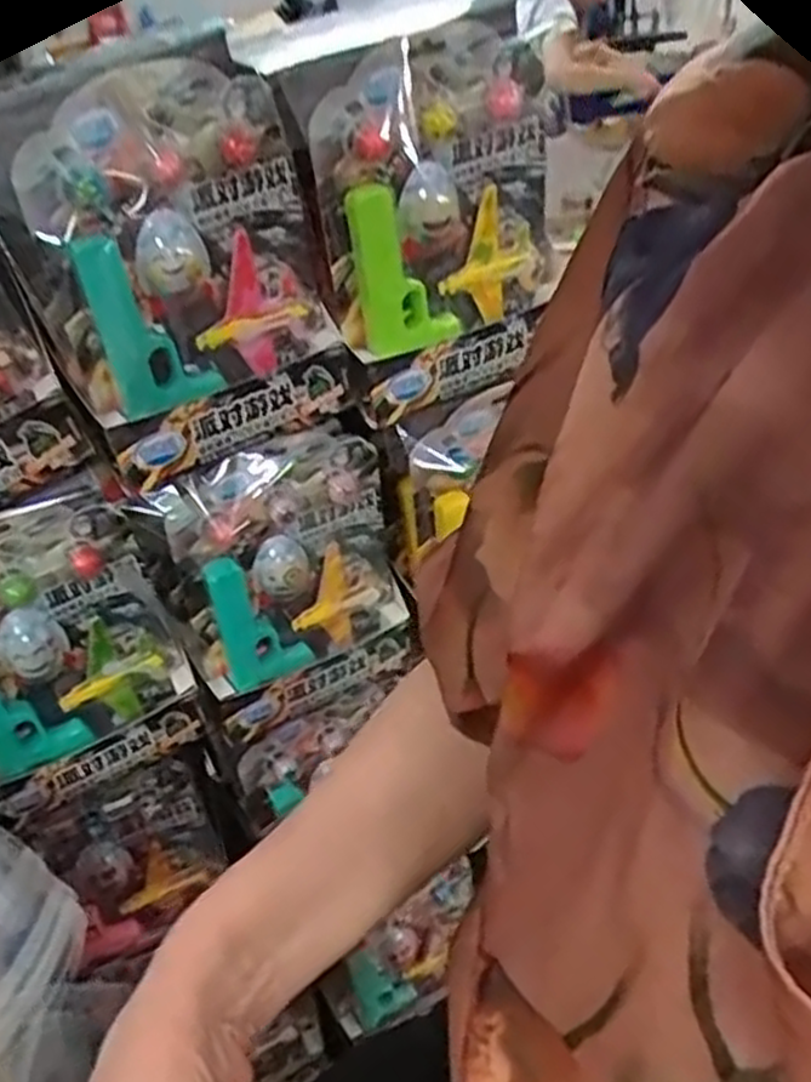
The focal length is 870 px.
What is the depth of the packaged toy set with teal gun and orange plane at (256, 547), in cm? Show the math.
Edge pixels: (218, 393), (332, 695)
Physical size ~ 20.6 cm
Size in the image = sqrt((332 - 218)**2 + (695 - 393)**2) = 323 px
Depth = focal length * physical size / size in the image = 870 * 20.6 / 323 = 55.5 cm
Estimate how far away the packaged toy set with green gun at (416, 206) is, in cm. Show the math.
Edge pixels: (400, 36), (486, 387)
Physical size ~ 20.6 cm
Size in the image = sqrt((486 - 400)**2 + (387 - 36)**2) = 361 px
Depth = focal length * physical size / size in the image = 870 * 20.6 / 361 = 49.6 cm
